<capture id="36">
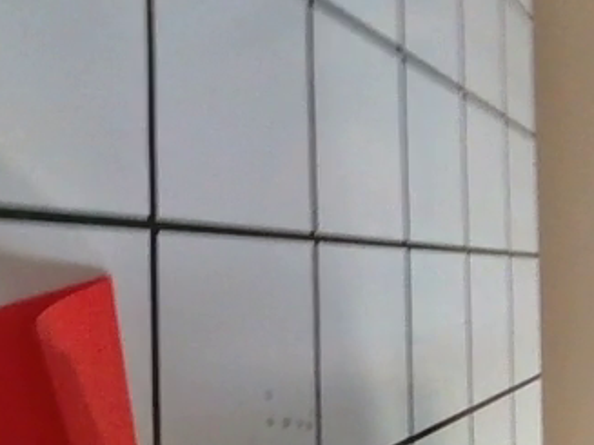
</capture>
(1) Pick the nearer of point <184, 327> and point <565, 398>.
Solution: point <184, 327>
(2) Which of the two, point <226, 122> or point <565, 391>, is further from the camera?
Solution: point <565, 391>
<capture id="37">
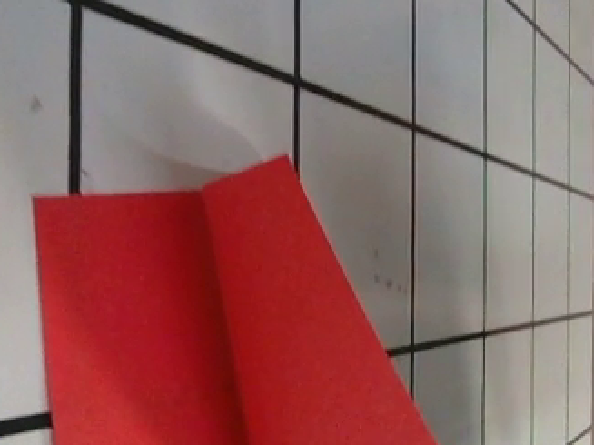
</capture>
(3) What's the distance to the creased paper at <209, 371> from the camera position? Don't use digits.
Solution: twenty centimetres
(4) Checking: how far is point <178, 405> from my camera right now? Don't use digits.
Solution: nineteen centimetres
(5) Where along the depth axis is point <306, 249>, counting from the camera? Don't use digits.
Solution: nineteen centimetres
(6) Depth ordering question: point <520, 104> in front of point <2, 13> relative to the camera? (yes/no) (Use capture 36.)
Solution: no
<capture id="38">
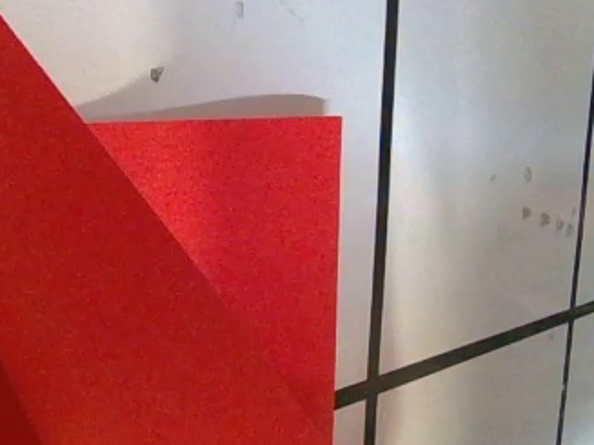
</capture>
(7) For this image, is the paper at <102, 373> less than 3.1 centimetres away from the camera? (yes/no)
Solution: no
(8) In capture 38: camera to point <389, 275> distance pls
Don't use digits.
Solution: fifteen centimetres
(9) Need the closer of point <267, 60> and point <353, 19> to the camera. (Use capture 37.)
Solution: point <267, 60>
